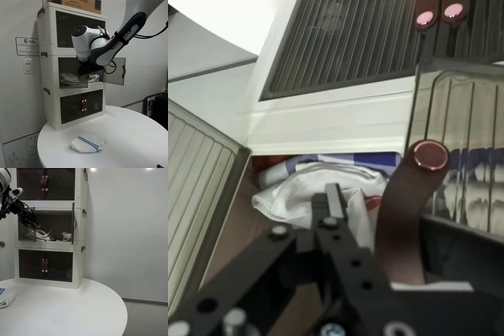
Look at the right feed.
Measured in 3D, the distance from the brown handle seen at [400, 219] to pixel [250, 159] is 26 cm.
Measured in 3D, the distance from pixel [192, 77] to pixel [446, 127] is 108 cm.
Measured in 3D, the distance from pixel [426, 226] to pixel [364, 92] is 21 cm.
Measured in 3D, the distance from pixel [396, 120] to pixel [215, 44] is 107 cm.
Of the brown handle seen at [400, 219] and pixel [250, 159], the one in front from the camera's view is the brown handle seen at [400, 219].
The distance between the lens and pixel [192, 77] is 113 cm.
